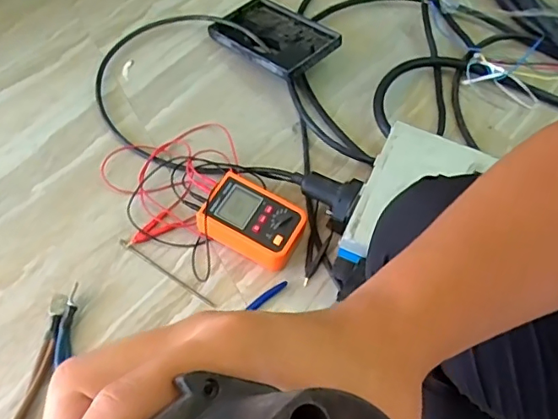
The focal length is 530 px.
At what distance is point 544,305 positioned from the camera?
27.1 centimetres

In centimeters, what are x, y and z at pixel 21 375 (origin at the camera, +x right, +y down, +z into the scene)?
(-37.4, 24.2, 79.0)

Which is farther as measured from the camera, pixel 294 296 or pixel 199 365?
pixel 294 296

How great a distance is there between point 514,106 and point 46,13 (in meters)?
1.066

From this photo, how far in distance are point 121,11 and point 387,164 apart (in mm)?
790

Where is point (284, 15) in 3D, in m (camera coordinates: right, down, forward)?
(0.013, -0.426, 1.160)

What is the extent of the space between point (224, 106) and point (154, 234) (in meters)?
0.297

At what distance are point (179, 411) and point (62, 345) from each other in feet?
2.451

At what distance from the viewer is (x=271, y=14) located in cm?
117.8

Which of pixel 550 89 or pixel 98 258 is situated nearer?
pixel 98 258

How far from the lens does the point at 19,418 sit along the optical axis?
766 millimetres

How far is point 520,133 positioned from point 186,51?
0.730 meters

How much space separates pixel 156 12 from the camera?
1207 millimetres

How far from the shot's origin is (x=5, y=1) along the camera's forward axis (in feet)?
3.986

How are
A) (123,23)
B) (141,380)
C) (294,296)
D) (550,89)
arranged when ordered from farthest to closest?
(123,23), (550,89), (294,296), (141,380)

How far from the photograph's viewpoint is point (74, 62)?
1.102 m

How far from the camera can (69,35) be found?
117.1cm

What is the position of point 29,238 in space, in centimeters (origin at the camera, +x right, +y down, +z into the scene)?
(-42.0, 4.9, 91.7)

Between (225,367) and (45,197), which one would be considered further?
(45,197)

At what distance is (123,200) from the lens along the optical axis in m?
0.944

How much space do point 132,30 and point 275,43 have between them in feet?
1.044

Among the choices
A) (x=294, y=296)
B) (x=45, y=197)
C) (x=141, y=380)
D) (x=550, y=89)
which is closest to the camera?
(x=141, y=380)

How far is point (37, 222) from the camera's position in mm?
929
